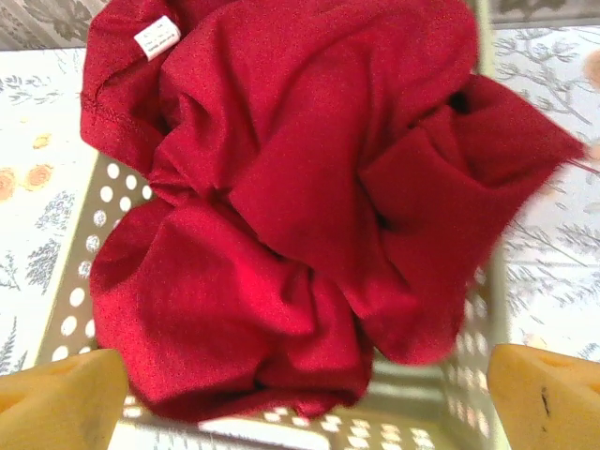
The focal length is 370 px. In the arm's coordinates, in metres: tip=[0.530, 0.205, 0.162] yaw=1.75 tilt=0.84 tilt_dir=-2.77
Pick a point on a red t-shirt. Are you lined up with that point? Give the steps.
Red t-shirt: at (281, 187)
Where the gripper would land if it went straight down: (345, 367)
Offset right in the image ~ -0.022 m
Offset up in the image ~ 0.081 m
Image right, in the arm's axes = (cos(yaw), sin(yaw)) = (cos(1.75), sin(1.75)) = (-0.178, 0.984)
Image up, in the arm's axes = (-sin(yaw), cos(yaw)) = (-0.984, -0.178)
Move = offset right * image right + offset up * image up = -0.022 * (-0.178, 0.984) + 0.081 * (-0.984, -0.178) = (-0.076, -0.036) m
Target = tip + move = (0.530, 0.205) + (-0.076, -0.036) = (0.454, 0.169) m
Distance to move = sqrt((-0.076)**2 + (-0.036)**2) = 0.084 m
Lined up (within 0.02 m)? 0.084 >= 0.02, so no
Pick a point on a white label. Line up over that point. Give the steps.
White label: at (157, 36)
Where the gripper would land if it went straight down: (345, 367)
Offset right in the image ~ -0.099 m
Offset up in the image ~ 0.193 m
Image right, in the arm's axes = (cos(yaw), sin(yaw)) = (cos(1.75), sin(1.75)) = (-0.178, 0.984)
Image up, in the arm's axes = (-sin(yaw), cos(yaw)) = (-0.984, -0.178)
Move = offset right * image right + offset up * image up = -0.099 * (-0.178, 0.984) + 0.193 * (-0.984, -0.178) = (-0.172, -0.132) m
Target = tip + move = (0.530, 0.205) + (-0.172, -0.132) = (0.358, 0.073) m
Distance to move = sqrt((-0.172)**2 + (-0.132)**2) = 0.217 m
Lined up already (within 0.02 m)? 0.217 >= 0.02, so no
